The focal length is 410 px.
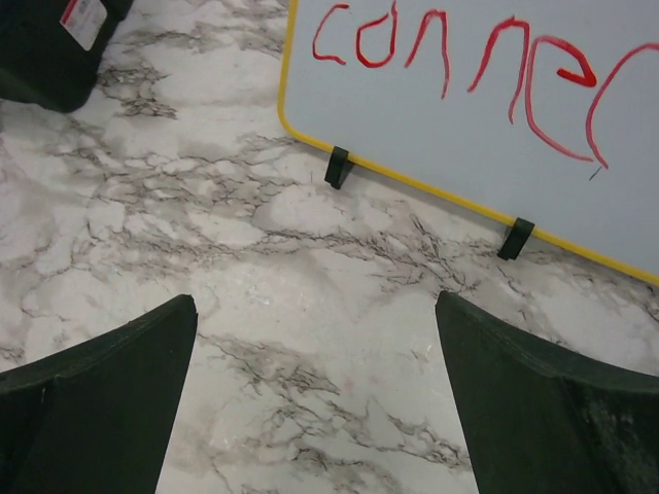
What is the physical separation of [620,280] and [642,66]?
153 mm

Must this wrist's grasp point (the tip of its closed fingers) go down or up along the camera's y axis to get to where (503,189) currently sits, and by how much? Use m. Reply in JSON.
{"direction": "up", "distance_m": 0.063}

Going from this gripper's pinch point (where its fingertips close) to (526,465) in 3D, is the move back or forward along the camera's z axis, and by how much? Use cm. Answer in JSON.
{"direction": "back", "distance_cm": 6.6}

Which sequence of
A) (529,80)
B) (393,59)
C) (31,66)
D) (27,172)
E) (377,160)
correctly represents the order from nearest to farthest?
(529,80), (393,59), (377,160), (31,66), (27,172)

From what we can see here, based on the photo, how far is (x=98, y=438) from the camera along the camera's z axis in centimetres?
8.8

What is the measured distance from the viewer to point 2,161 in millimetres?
427

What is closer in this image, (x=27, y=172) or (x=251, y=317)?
(x=251, y=317)

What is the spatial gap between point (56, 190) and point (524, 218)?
43.7cm

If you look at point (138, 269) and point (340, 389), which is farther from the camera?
point (138, 269)

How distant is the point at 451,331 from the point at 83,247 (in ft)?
1.215

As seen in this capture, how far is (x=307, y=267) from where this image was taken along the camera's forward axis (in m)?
0.343

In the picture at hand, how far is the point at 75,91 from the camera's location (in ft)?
1.362

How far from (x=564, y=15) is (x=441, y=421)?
0.276 metres

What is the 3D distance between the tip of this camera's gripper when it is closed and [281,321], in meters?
0.191

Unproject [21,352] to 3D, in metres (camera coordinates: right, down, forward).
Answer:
(-0.280, 0.093, 0.359)

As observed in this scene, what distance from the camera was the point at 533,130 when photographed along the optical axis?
0.269 metres

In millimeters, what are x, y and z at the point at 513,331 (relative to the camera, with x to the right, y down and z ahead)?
(47, 21, 104)

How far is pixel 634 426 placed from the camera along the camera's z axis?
0.053 meters

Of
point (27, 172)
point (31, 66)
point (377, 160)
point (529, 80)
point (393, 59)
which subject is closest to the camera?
point (529, 80)

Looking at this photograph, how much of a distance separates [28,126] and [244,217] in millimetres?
283

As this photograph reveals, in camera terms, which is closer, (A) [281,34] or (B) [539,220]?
(B) [539,220]

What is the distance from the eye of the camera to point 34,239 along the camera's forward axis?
392 millimetres

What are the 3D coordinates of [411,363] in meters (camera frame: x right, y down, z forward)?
(0.060, 0.088, 0.308)

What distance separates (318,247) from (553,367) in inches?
10.72

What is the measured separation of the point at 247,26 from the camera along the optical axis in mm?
429

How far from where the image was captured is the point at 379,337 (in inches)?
12.49

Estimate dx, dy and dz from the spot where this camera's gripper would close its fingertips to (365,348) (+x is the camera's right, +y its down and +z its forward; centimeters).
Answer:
(3.2, 5.8, 16.7)
